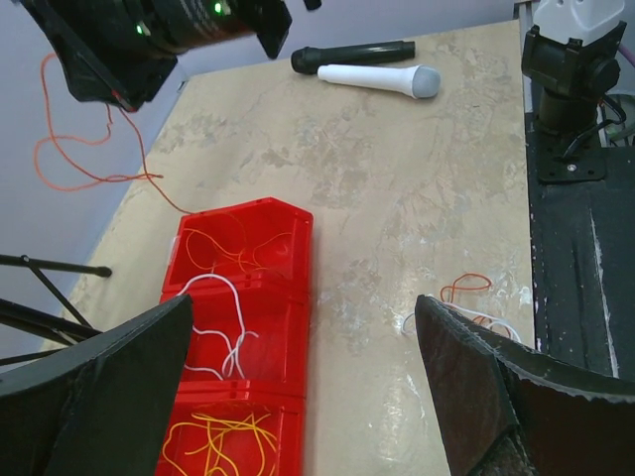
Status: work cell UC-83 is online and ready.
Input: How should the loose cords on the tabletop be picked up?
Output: Pinch the strands gently and lift slowly.
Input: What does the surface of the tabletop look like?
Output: Beige with a mottled, blotchy finish.
Input: Ranking the spot at pixel (554, 158) and the spot at pixel (228, 159) by distance from the camera, which comes out farther?
Output: the spot at pixel (228, 159)
Input: quick check: the black microphone at (352, 55) or the spot at pixel (547, 378) closer to cam?
Output: the spot at pixel (547, 378)
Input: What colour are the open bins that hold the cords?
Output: The bins are red.
Input: Please report the distance between the lens and the white microphone at (377, 79).
Output: approximately 64.4 centimetres
Input: i need the depth for the spot at pixel (561, 239)
Output: approximately 43.3 centimetres
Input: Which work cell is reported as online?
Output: Work cell UC-83 is reported as online.
